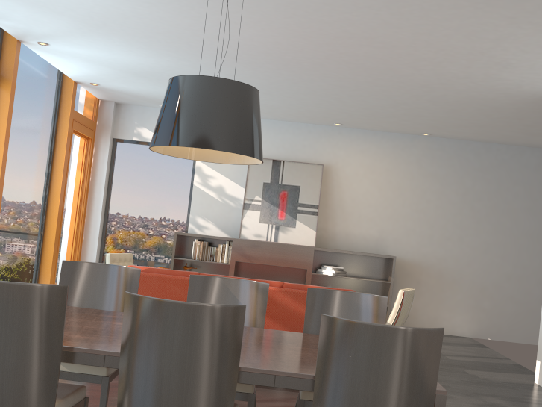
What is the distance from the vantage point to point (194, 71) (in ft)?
26.6

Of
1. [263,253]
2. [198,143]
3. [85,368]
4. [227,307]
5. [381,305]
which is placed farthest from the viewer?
[263,253]

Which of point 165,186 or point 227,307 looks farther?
point 165,186

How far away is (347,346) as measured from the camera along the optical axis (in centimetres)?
244

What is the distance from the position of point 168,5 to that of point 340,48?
5.69 ft

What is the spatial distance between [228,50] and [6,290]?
196 inches

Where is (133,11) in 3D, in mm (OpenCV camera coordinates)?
(-1260, -1749, 6091)

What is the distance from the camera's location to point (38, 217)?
9.21m

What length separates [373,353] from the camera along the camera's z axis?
241 centimetres

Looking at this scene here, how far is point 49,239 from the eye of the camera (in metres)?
9.38

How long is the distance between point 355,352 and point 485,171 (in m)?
8.90

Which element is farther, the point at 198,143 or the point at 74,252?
the point at 74,252

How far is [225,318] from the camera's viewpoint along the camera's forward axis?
248 centimetres

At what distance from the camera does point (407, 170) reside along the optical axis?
10722 millimetres

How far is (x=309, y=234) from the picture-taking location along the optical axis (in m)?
10.4

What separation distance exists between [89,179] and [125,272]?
7.04 meters

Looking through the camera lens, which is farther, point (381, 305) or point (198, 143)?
point (381, 305)

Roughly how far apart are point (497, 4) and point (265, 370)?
3606 millimetres

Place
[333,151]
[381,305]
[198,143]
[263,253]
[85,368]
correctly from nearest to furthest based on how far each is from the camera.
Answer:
[198,143]
[85,368]
[381,305]
[263,253]
[333,151]

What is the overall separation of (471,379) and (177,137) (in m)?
5.02

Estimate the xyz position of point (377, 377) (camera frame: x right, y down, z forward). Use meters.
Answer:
(0.39, 0.64, 2.41)

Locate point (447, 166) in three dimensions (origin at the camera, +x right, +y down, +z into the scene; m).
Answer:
(2.86, -0.59, 10.70)

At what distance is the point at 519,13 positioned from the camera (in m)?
5.07
